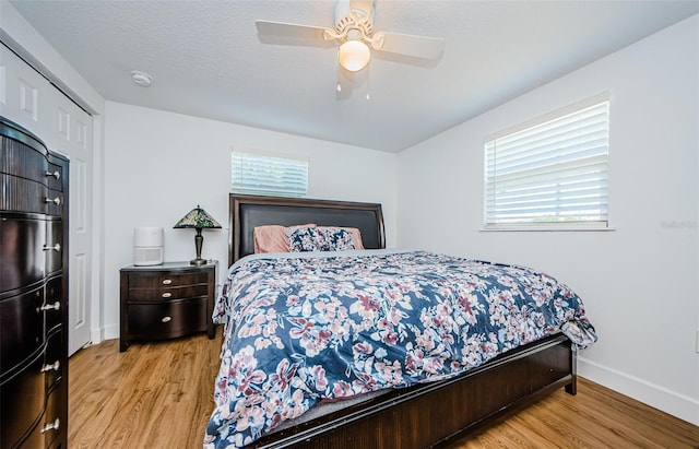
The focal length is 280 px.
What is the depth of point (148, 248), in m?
2.668
